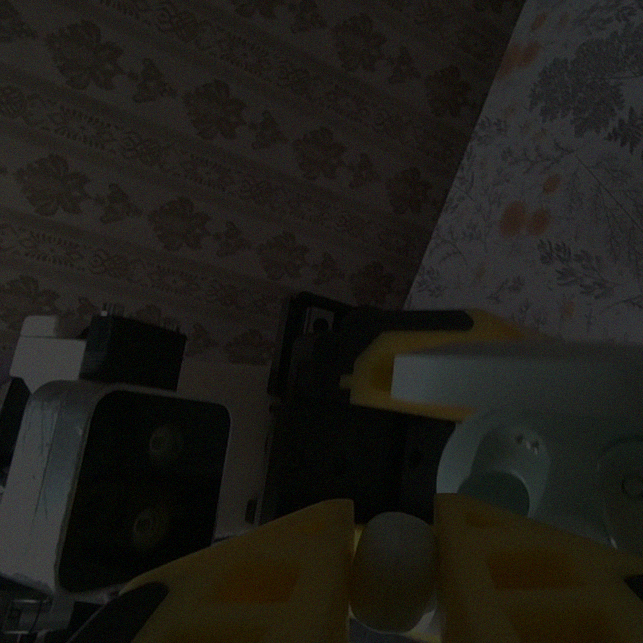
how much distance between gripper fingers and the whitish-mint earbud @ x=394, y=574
0.013 m

